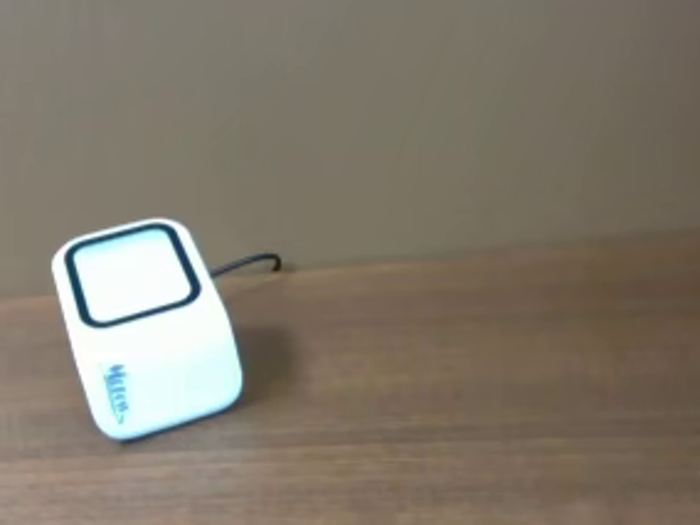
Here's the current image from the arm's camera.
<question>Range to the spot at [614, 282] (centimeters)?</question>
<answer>~55.0 cm</answer>
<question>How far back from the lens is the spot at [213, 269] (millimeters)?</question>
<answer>~642 mm</answer>
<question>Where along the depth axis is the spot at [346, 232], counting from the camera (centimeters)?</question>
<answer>~62.2 cm</answer>
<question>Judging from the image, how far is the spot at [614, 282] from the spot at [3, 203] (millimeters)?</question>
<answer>~465 mm</answer>
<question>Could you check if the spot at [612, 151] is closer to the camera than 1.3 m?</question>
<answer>Yes</answer>
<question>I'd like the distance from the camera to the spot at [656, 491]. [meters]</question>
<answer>~0.363 m</answer>
